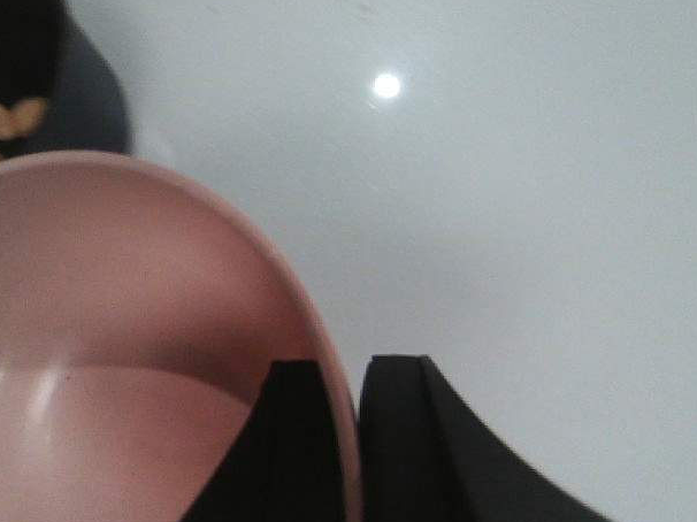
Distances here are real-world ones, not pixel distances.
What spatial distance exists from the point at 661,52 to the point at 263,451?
0.324 m

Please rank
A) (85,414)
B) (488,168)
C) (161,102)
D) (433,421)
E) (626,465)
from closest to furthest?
(433,421) < (85,414) < (626,465) < (488,168) < (161,102)

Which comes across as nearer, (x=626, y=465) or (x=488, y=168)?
(x=626, y=465)

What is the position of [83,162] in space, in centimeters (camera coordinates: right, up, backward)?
(-6.1, 2.2, -12.9)

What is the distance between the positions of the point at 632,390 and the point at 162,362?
0.721ft

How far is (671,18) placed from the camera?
315 millimetres

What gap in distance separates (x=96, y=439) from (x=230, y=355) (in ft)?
0.147

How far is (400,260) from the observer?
292 mm

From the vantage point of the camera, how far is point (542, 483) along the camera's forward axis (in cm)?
7.6

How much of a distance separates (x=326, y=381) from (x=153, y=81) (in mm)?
280

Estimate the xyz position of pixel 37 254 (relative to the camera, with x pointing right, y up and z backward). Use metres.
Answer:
(-0.081, 0.002, -0.147)

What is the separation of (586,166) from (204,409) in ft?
0.770

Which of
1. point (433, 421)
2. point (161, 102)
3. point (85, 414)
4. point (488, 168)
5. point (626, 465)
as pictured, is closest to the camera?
point (433, 421)

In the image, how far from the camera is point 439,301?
0.935 feet

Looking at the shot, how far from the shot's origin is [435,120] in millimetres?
311

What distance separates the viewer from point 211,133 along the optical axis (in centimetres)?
31.9

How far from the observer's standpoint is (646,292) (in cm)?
28.2

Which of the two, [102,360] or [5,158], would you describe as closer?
[102,360]

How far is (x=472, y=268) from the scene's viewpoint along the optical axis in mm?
289

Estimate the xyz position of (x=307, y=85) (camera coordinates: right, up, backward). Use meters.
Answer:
(-0.023, 0.101, -0.322)

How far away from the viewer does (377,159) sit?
0.308 m

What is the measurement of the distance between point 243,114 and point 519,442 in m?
0.226

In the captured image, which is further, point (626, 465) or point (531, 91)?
point (531, 91)
